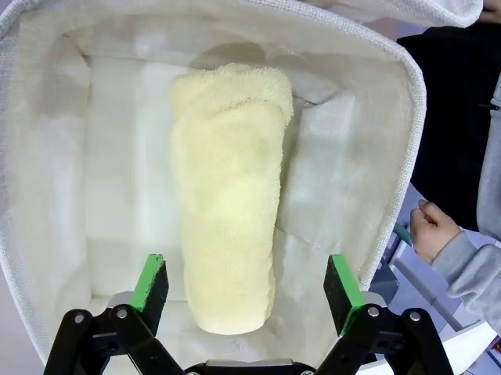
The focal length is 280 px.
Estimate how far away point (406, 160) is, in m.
0.144
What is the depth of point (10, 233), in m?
0.106
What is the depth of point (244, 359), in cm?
24.0
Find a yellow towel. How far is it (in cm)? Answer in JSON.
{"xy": [233, 108], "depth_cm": 15.0}
